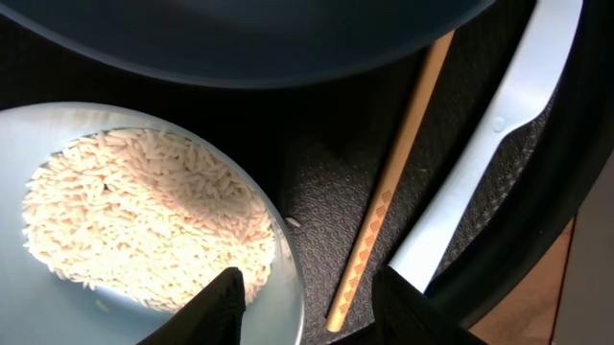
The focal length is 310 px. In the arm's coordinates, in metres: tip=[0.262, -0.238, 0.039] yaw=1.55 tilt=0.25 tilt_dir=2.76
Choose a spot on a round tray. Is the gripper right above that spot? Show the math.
Round tray: pixel (326, 172)
Where the gripper would land: (298, 228)
Offset right in the image ≈ 0.011 m
Offset up in the image ≈ 0.025 m
Image right, in the arm's axes = (cos(yaw), sin(yaw)) = (cos(1.55), sin(1.55)) = (0.021, 1.000)
Image up, in the arm's axes = (-sin(yaw), cos(yaw)) = (-1.000, 0.021)
Move = offset right × image right + offset up × image up = 0.011 × (0.021, 1.000) + 0.025 × (-1.000, 0.021) = (-0.025, 0.012) m
Target = tip + move = (0.262, -0.238) + (-0.025, 0.012) = (0.237, -0.226) m
Distance to move = √((-0.025)² + 0.012²) = 0.028 m
Lined up (within 0.02 m)? 0.028 ≥ 0.02, so no
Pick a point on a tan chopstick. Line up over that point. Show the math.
Tan chopstick: pixel (389, 192)
Where the gripper would land: (298, 228)
Offset right in the image ≈ 0.039 m
Offset up in the image ≈ 0.018 m
Image right, in the arm's axes = (cos(yaw), sin(yaw)) = (cos(1.55), sin(1.55)) = (0.021, 1.000)
Image up, in the arm's axes = (-sin(yaw), cos(yaw)) = (-1.000, 0.021)
Move = offset right × image right + offset up × image up = 0.039 × (0.021, 1.000) + 0.018 × (-1.000, 0.021) = (-0.017, 0.039) m
Target = tip + move = (0.262, -0.238) + (-0.017, 0.039) = (0.245, -0.199) m
Distance to move = √((-0.017)² + 0.039²) = 0.043 m
Lined up before moving (within 0.02 m)? 0.043 ≥ 0.02, so no
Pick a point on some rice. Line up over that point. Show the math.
Rice: pixel (143, 211)
Where the gripper would land: (298, 228)
Offset right in the image ≈ -0.061 m
Offset up in the image ≈ 0.013 m
Image right, in the arm's axes = (cos(yaw), sin(yaw)) = (cos(1.55), sin(1.55)) = (0.021, 1.000)
Image up, in the arm's axes = (-sin(yaw), cos(yaw)) = (-1.000, 0.021)
Move = offset right × image right + offset up × image up = -0.061 × (0.021, 1.000) + 0.013 × (-1.000, 0.021) = (-0.014, -0.061) m
Target = tip + move = (0.262, -0.238) + (-0.014, -0.061) = (0.248, -0.299) m
Distance to move = √((-0.014)² + (-0.061)²) = 0.063 m
Lined up before moving (within 0.02 m)? 0.063 ≥ 0.02, so no
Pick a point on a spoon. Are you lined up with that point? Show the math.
Spoon: pixel (489, 145)
Where the gripper would land: (298, 228)
Offset right in the image ≈ 0.078 m
Offset up in the image ≈ 0.039 m
Image right, in the arm's axes = (cos(yaw), sin(yaw)) = (cos(1.55), sin(1.55)) = (0.021, 1.000)
Image up, in the arm's axes = (-sin(yaw), cos(yaw)) = (-1.000, 0.021)
Move = offset right × image right + offset up × image up = 0.078 × (0.021, 1.000) + 0.039 × (-1.000, 0.021) = (-0.037, 0.079) m
Target = tip + move = (0.262, -0.238) + (-0.037, 0.079) = (0.225, -0.159) m
Distance to move = √((-0.037)² + 0.079²) = 0.087 m
Lined up (within 0.02 m)? 0.087 ≥ 0.02, so no
